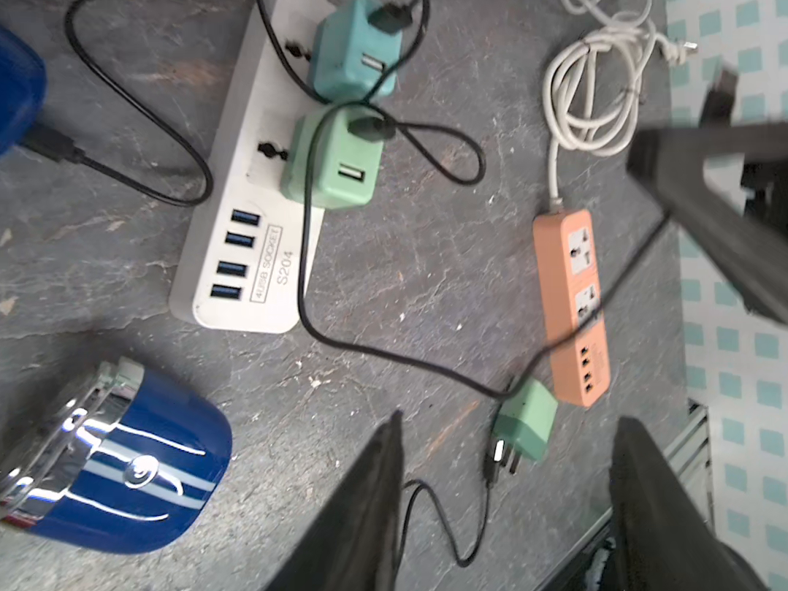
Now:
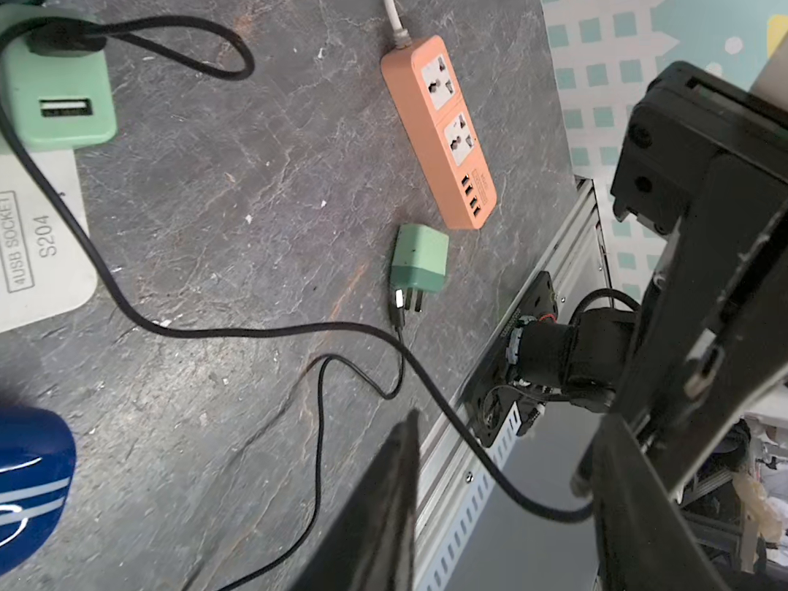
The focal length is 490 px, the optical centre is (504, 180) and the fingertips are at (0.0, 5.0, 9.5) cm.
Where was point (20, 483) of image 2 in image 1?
[188, 467]
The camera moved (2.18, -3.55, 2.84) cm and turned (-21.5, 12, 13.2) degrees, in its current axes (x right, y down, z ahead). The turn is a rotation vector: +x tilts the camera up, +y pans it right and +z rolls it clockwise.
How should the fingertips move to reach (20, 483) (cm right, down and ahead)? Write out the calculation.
In image 1: (188, 467)
Lens distortion: small
Corrected for the turn = (188, 467) rotated by (21.5, -12, -13.2) degrees = (148, 351)
Disparity in y = 351 - 483 = -132 px
Pixels from centre = 351 - 180 = 171 px
Depth = (focal length × move down - pixels from centre × move ahead) / disparity = (490 × (-3.55) - 171 × 2.84) / (-132) = (-1739.5 - 485.64) / (-132) = -2225.14 / (-132) = 16.9 cm
Right of the camera ≈ -16.8 cm
Down from the camera ≈ 9.8 cm
Offset = (right, down, depth) - fingertips = (-16.8, 9.8, 16.9) - (0.0, 5.0, 9.5) = (-16.8, 4.8, 7.4) cm
Would closing now pinch that exact spot? no
